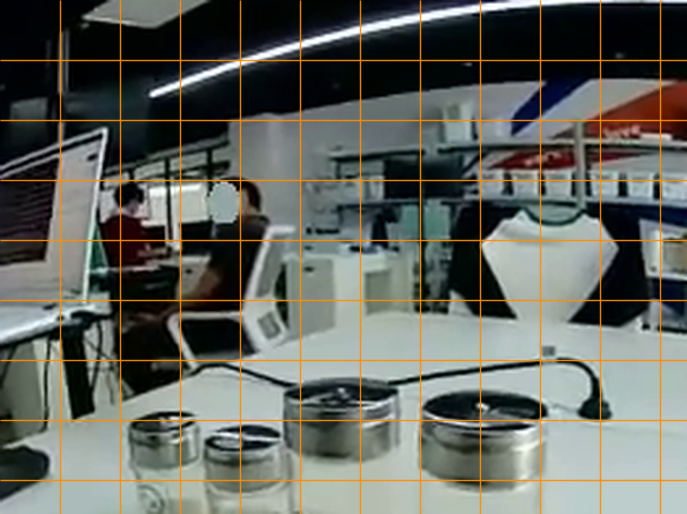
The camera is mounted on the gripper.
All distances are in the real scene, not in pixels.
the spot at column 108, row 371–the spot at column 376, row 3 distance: 11.4 ft
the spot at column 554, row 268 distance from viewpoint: 4.1 ft
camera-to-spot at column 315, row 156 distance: 21.0 ft
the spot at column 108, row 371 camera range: 6.8 ft
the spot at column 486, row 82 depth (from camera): 18.0 ft
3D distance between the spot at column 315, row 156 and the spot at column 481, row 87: 6.7 ft
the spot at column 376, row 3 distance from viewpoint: 13.7 ft
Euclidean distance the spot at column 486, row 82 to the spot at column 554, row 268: 15.6 ft
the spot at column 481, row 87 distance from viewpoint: 18.1 ft
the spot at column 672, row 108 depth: 14.7 ft
